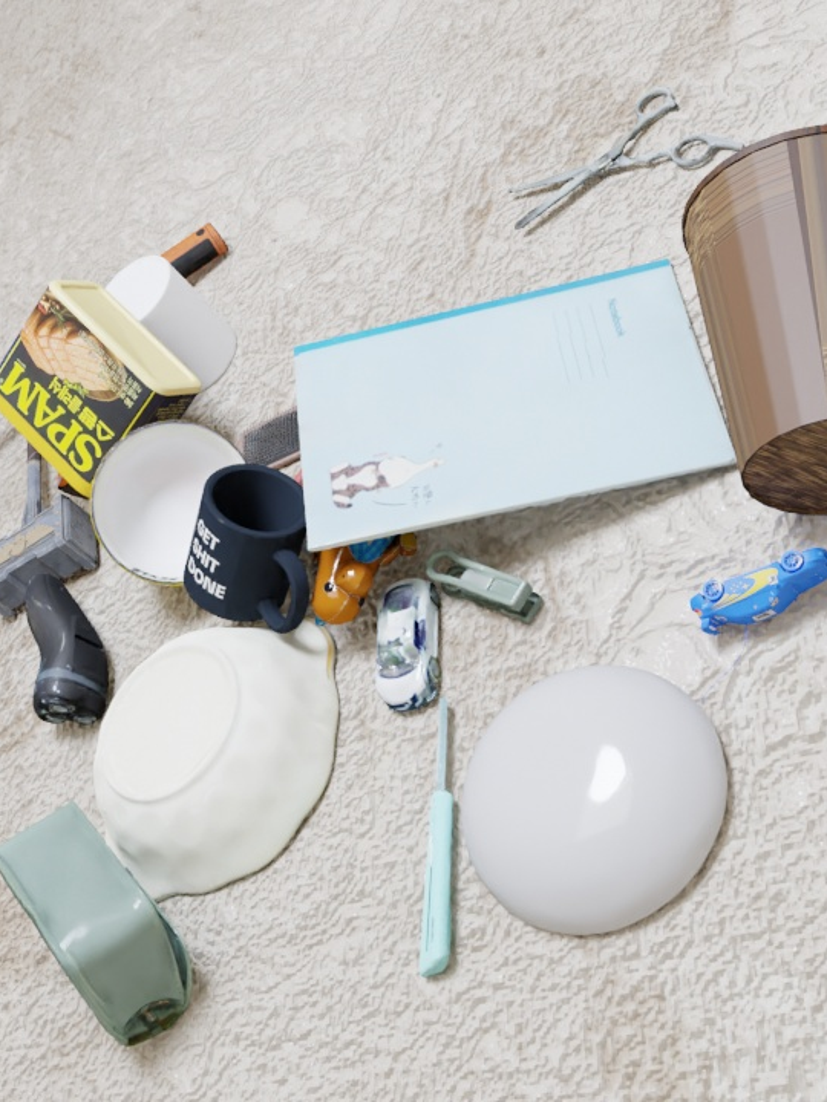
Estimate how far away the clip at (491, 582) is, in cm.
85.1
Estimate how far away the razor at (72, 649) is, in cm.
103.9
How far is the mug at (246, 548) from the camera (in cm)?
90.8
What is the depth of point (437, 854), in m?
0.78
